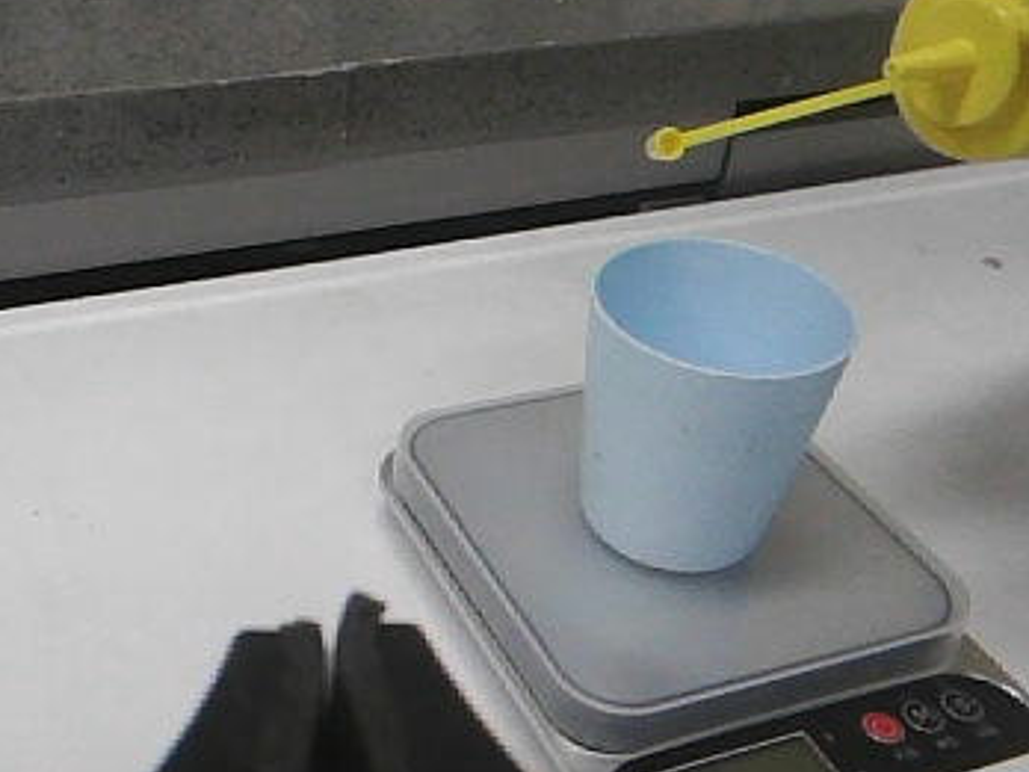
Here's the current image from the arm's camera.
Does the cup seen at (720, 341) stretch wider than 50 millimeters?
Options: No | Yes
Yes
What is the maximum extent of the cup seen at (720, 341)?
Options: 180 millimeters | 58 millimeters | 33 millimeters | 102 millimeters
102 millimeters
how far away is the cup seen at (720, 341) from the camera in this shot
Options: 243 millimeters | 457 millimeters
457 millimeters
